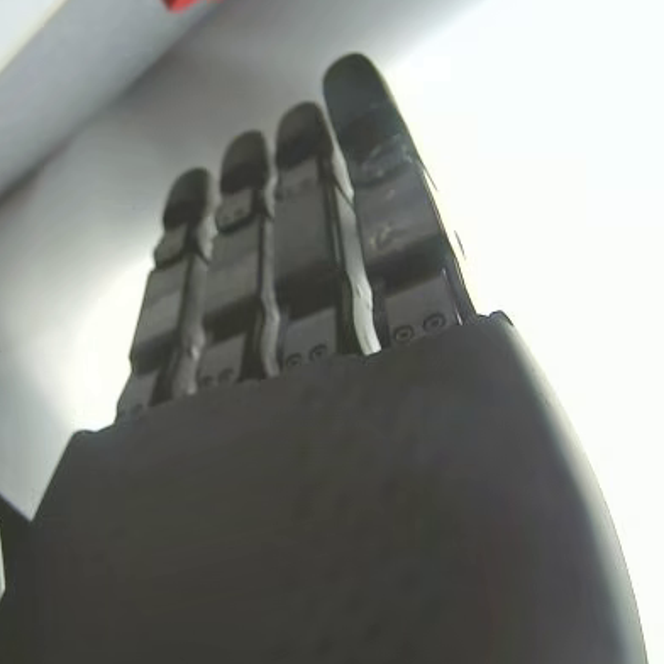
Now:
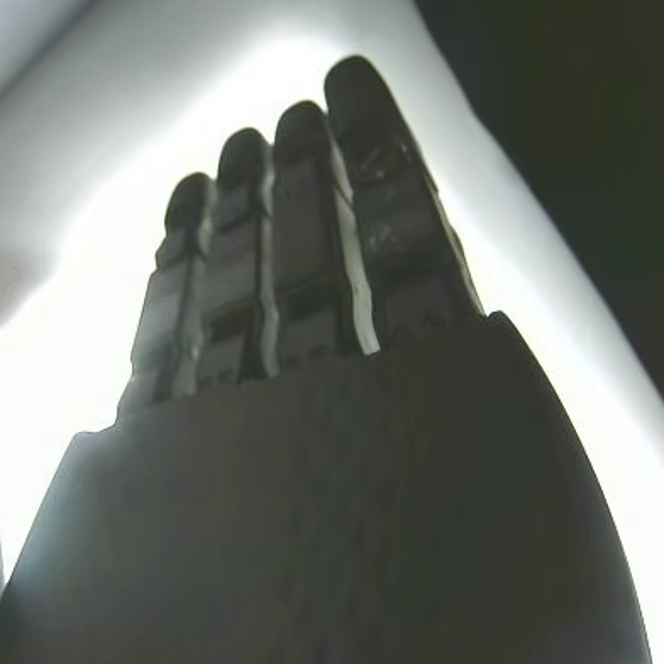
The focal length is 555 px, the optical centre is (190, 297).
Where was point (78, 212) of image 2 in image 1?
[378, 37]
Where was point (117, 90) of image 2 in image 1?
out of view
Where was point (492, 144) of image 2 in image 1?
out of view
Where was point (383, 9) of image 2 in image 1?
out of view
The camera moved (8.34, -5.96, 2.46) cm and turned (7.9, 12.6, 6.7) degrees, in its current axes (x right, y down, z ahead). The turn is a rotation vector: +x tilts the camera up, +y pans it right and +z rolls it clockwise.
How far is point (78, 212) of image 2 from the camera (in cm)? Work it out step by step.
Match in image 1: (378, 37)
Lens distortion: small
Corrected for the turn = (378, 37) rotated by (-7.9, -12.6, -6.7) degrees = (219, 122)
Shift in x = 219 - 78 = 141 px
Pixels from centre = 219 - 190 = 29 px
Depth = (focal length * move right - pixels from centre * move ahead) / shift = (555 * 8.34 - 29 * 2.46) / 141 = (4628.7 - 71.34) / 141 = 4557.36 / 141 = 32.3 cm
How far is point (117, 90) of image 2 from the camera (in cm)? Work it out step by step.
Match in image 1: out of view, so can't triangulate
Estimated depth: about 30.3 cm
